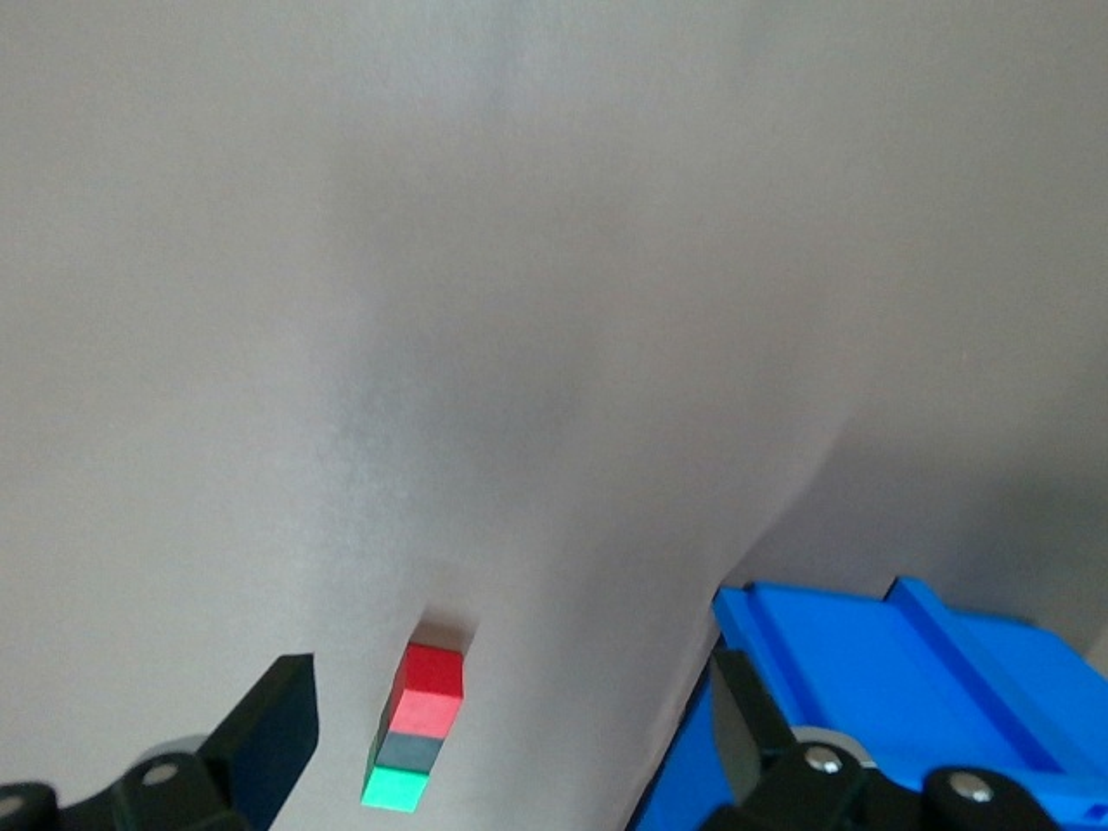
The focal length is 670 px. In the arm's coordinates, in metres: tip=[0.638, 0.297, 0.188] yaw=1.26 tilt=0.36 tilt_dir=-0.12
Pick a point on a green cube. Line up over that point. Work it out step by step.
Green cube: at (393, 788)
Spot straight below the gripper: (504, 365)
Error right in the image ≈ -0.079 m
Error up in the image ≈ -0.260 m
Image right, in the arm's axes = (cos(yaw), sin(yaw)) = (cos(1.26), sin(1.26)) = (0.306, 0.952)
Image up, in the arm's axes = (-sin(yaw), cos(yaw)) = (-0.952, 0.306)
Move = error right × image right + error up × image up = -0.079 × (0.306, 0.952) + (-0.260) × (-0.952, 0.306) = (0.223, -0.155) m
Target = tip + move = (0.638, 0.297) + (0.223, -0.155) = (0.861, 0.142) m
Distance to move = √(0.223² + (-0.155)²) = 0.272 m
Lined up before moving (within 0.02 m)? 0.272 ≥ 0.02, so no
